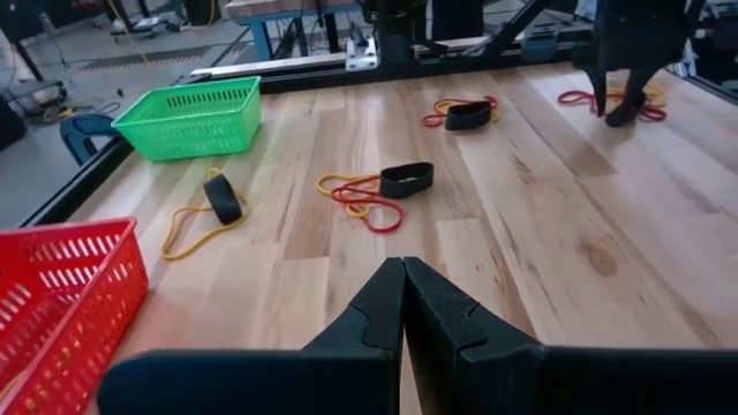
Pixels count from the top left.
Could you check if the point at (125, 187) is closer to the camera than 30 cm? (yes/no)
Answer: no
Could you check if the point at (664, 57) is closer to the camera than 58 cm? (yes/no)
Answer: yes
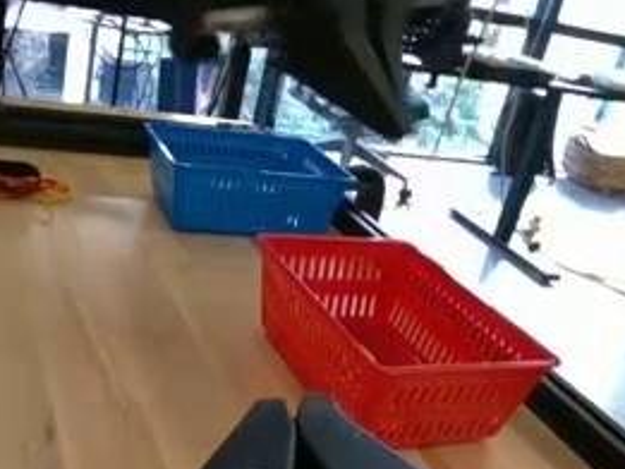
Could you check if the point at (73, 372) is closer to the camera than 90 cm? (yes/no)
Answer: yes
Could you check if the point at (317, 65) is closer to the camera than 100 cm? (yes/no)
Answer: yes
